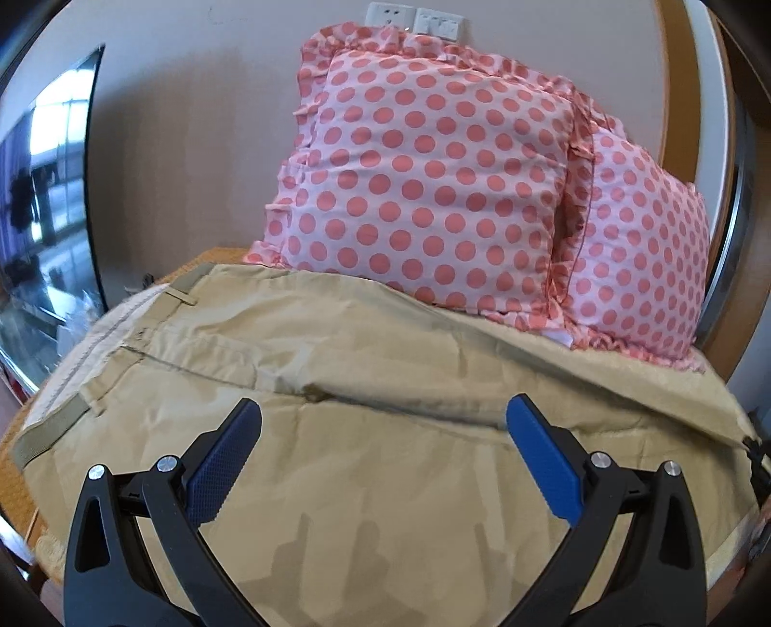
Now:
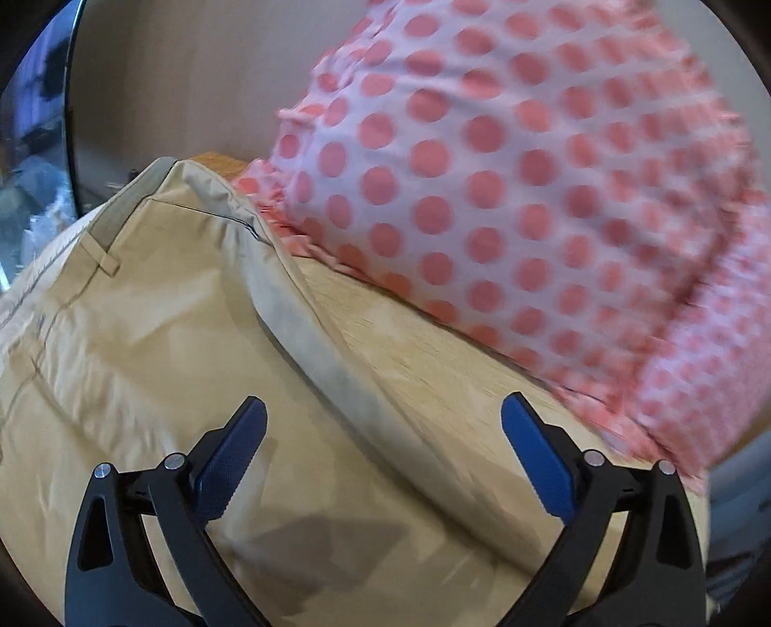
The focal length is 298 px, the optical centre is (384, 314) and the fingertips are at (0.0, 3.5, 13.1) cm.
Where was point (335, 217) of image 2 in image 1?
[316, 255]
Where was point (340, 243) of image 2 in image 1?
[323, 269]
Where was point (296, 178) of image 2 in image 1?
[288, 242]
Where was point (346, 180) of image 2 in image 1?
[317, 232]
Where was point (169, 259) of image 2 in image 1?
[228, 293]
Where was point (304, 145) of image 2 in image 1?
[286, 223]
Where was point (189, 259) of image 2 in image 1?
[241, 291]
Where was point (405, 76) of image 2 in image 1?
[332, 167]
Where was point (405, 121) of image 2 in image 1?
[339, 191]
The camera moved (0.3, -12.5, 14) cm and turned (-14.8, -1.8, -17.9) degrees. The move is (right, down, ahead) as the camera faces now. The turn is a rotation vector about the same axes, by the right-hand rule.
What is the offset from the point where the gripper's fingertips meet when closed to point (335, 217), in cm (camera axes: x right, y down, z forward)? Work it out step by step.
Same point in image 1: (316, 255)
Lens distortion: small
Without the rotation = (316, 255) rotated by (14.8, 1.8, 17.9) degrees = (356, 151)
Shift in y = 151 − 217 = -66 px
Pixels from centre = 151 − 314 = -163 px
Depth = (focal length × move down − pixels from centre × move ahead) / shift = (298 × (-12.5) − (-163) × 14) / (-66) = (-3725 − (-2282)) / (-66) = -1443 / (-66) = 21.9 cm
Right of the camera ≈ -3.8 cm
Down from the camera ≈ -7.4 cm
Offset = (right, down, depth) − fingertips = (-3.8, -7.4, 21.9) − (0.0, 3.5, 13.1) = (-3.8, -10.9, 8.8) cm
Between the fingers? no
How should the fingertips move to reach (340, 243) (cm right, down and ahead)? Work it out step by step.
Same point in image 1: (323, 269)
Lens distortion: small
Without the rotation = (323, 269) rotated by (14.8, 1.8, 17.9) degrees = (359, 170)
Shift in y = 170 − 243 = -73 px
Pixels from centre = 170 − 314 = -144 px
Depth = (focal length × move down − pixels from centre × move ahead) / shift = (298 × (-12.5) − (-144) × 14) / (-73) = (-3725 − (-2016)) / (-73) = -1709 / (-73) = 23.4 cm
Right of the camera ≈ -3.6 cm
Down from the camera ≈ -5.6 cm
Offset = (right, down, depth) − fingertips = (-3.6, -5.6, 23.4) − (0.0, 3.5, 13.1) = (-3.6, -9.1, 10.3) cm
Between the fingers? no
